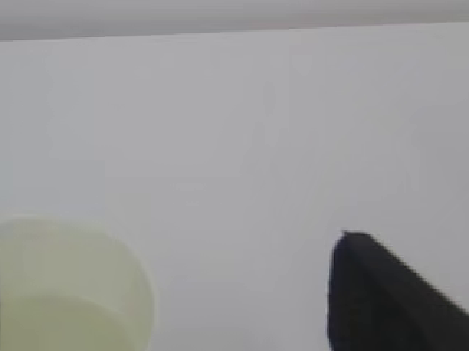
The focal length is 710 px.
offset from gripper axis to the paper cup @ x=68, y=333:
1.1in to the left, 3.0in down
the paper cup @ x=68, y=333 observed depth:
8.8in
